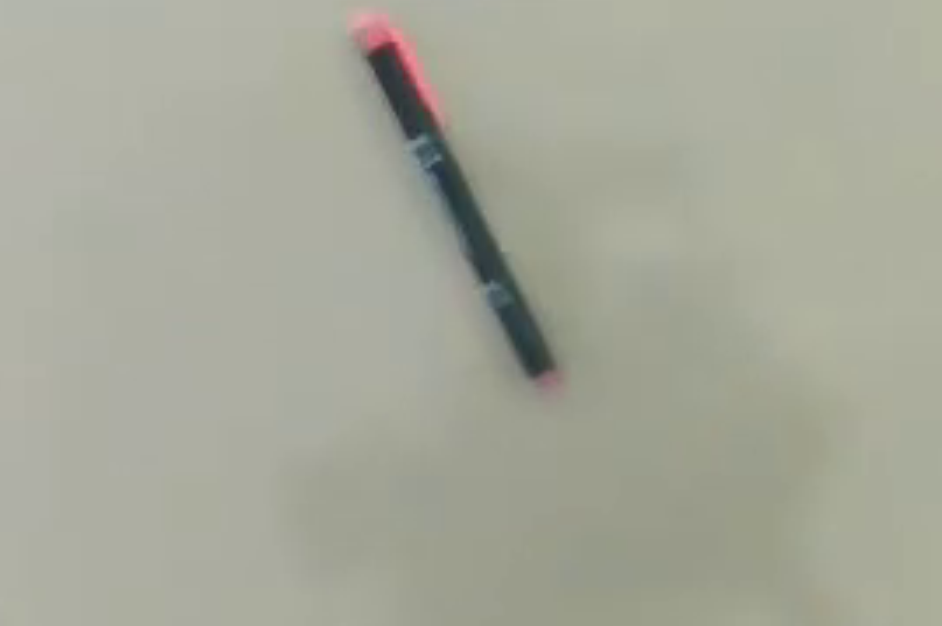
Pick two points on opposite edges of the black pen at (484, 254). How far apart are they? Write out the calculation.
Real span ≈ 13.8 cm
Endpoints: (368, 14), (548, 385)
Span in the image = √((548 − 368)² + (385 − 14)²) = 412 px
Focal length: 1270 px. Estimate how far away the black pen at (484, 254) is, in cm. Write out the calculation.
Distance from the camera = focal length × real span ÷ span in the image = 1270 × 13.8 ÷ 412 = 42.5 cm
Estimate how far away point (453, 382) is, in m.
0.42
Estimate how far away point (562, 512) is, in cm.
42.5
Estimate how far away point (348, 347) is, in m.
0.42
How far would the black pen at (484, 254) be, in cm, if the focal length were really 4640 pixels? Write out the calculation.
Distance from the camera = focal length × real span ÷ span in the image = 4640 × 13.8 ÷ 412 = 155.4 cm
